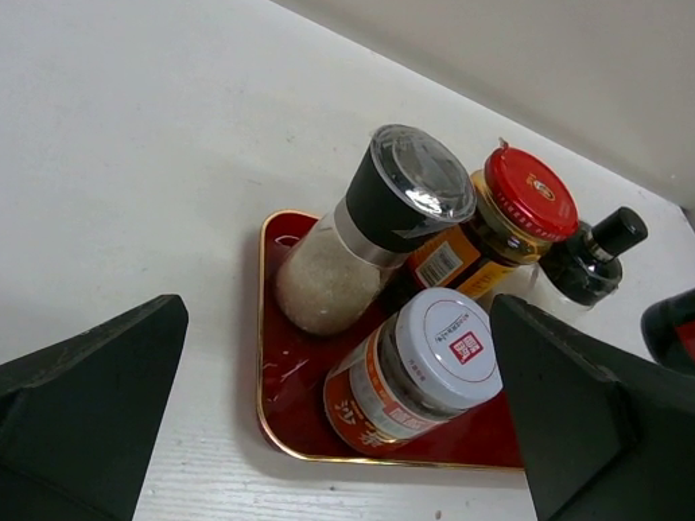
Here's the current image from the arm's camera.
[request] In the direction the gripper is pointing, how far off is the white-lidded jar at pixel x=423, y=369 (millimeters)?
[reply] 29 millimeters
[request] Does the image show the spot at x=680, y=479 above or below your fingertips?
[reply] Below
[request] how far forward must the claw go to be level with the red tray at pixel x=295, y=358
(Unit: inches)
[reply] 2.7 inches
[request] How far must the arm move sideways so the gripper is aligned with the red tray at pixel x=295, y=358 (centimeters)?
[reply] Left by 3.0 centimeters
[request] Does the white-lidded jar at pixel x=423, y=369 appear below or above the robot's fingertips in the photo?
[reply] Below
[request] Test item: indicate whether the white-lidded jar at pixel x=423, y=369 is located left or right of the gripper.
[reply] Right
